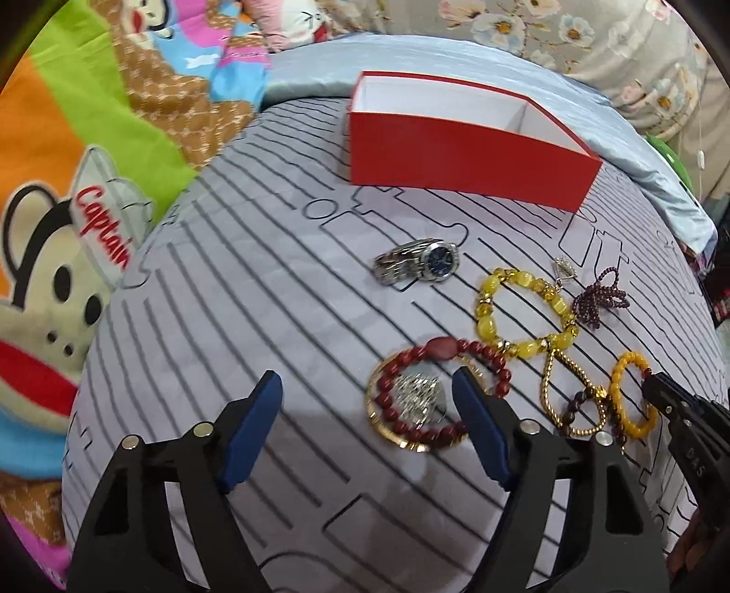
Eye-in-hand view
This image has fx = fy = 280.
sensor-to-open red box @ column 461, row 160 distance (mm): 191
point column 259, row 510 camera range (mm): 97
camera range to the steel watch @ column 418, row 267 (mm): 165
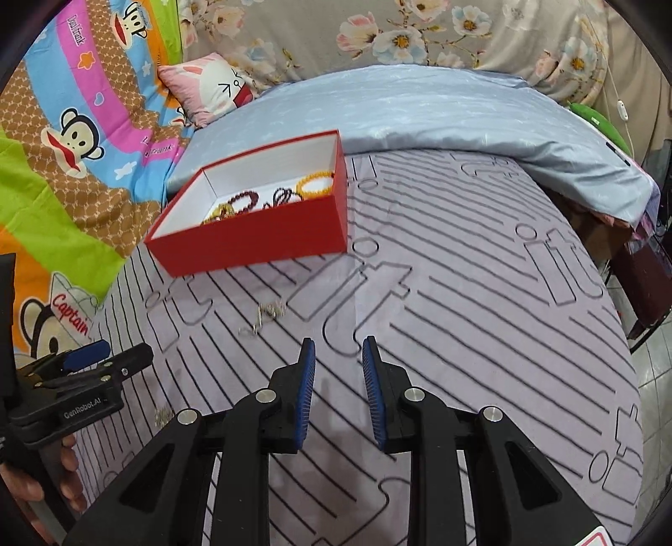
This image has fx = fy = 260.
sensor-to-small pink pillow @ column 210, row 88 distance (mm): 692
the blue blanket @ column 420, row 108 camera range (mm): 438
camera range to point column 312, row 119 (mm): 474
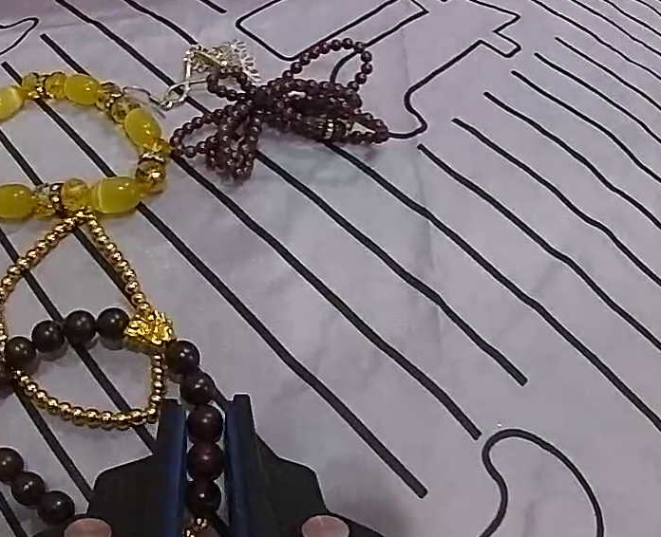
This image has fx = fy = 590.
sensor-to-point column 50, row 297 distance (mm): 140
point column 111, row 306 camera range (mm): 140
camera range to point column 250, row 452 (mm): 99
